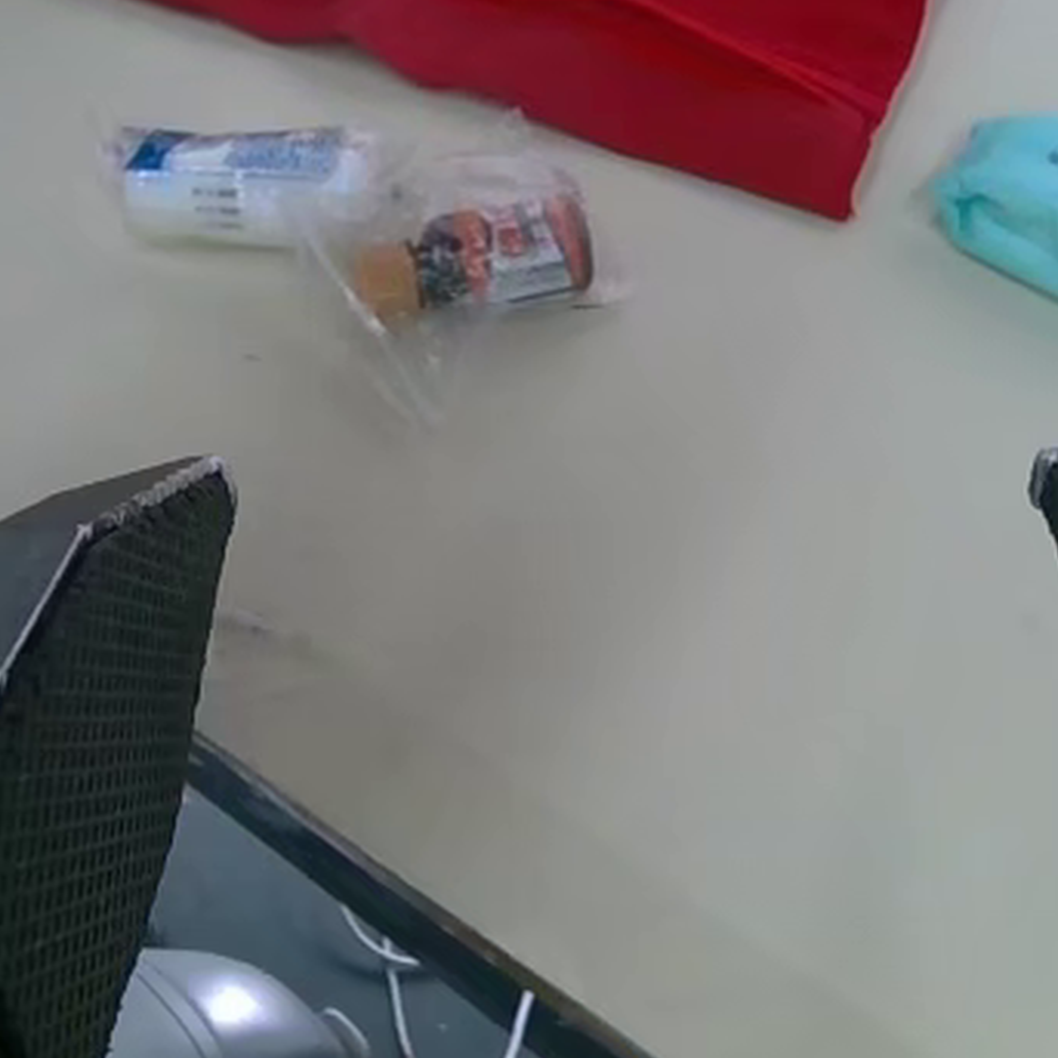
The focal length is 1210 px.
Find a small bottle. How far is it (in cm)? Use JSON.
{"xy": [513, 254], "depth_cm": 31.7}
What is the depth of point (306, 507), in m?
0.275
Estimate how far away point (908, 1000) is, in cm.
20.8
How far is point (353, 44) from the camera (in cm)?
38.5
